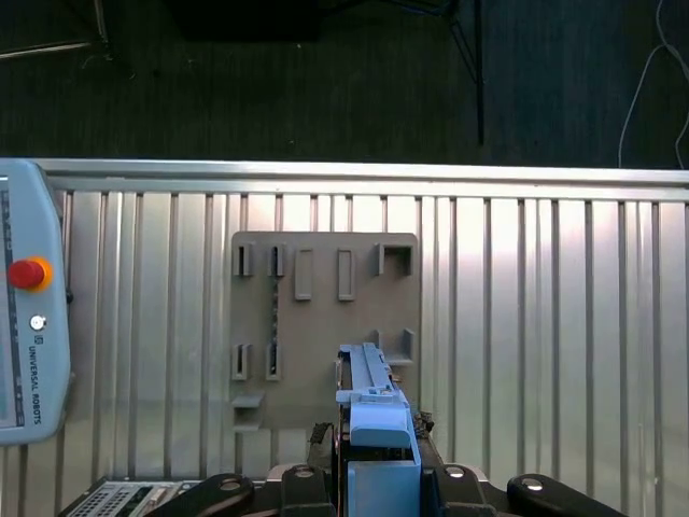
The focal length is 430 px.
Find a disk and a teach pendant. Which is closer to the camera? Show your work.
Disk: at (371, 405), depth ~ 13.4 cm
Teach pendant: at (33, 335), depth ~ 43.2 cm
Compare the depths: 13.4 < 43.2
Answer: disk
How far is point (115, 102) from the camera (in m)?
1.313
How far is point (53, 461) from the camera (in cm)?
46.7
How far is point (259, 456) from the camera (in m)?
0.471
